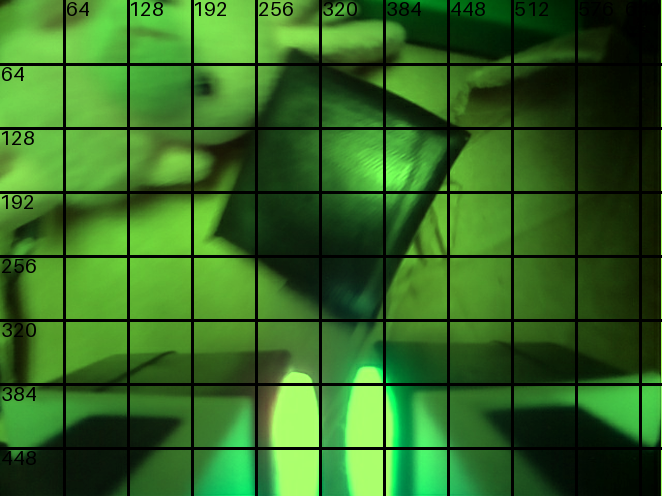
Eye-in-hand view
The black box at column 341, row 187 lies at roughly 68 mm from the camera.
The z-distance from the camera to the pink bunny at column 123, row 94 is 62 mm.
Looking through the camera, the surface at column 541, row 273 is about 87 mm away.
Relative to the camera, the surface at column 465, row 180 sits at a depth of 87 mm.
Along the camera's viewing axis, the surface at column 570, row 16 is 75 mm out.
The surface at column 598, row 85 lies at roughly 83 mm from the camera.
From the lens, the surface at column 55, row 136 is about 64 mm away.
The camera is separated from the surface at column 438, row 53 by 87 mm.
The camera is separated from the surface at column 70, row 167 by 67 mm.
